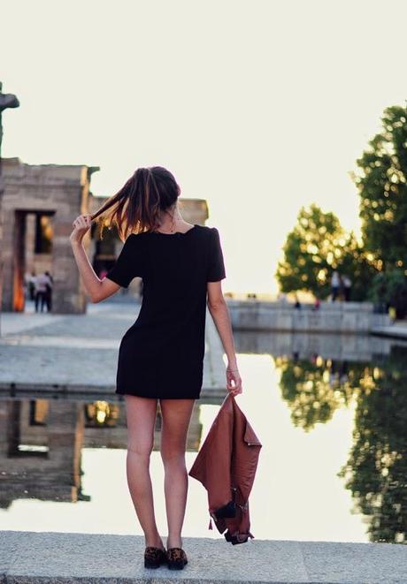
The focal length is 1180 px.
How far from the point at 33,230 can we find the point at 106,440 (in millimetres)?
64497

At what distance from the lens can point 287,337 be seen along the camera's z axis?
49719 mm

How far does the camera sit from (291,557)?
18.7 feet

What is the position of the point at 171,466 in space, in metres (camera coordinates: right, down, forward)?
(-0.15, 0.83, 5.58)

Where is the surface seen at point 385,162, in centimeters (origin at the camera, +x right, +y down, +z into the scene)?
(960, -687, 6231)

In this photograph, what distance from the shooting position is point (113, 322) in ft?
112

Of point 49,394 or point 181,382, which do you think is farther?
point 49,394

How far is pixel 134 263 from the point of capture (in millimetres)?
5496

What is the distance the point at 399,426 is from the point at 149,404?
8.31 metres

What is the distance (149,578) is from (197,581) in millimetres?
218

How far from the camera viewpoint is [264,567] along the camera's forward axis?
554 cm

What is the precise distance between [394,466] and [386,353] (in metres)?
24.0

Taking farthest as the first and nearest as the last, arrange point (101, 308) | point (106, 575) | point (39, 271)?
point (39, 271)
point (101, 308)
point (106, 575)

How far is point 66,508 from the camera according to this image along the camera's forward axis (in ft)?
24.8

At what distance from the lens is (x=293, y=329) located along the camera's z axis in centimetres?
5891

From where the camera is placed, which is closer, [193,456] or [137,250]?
[137,250]

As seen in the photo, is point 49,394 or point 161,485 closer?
point 161,485

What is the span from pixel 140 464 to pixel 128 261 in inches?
37.3

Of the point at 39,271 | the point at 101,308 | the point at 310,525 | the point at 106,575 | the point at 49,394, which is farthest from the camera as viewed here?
the point at 39,271

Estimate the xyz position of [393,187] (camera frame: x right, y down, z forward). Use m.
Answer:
(10.02, -5.51, 62.31)

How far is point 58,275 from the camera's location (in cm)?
4112

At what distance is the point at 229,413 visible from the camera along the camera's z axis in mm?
5523

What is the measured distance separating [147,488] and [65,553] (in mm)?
537
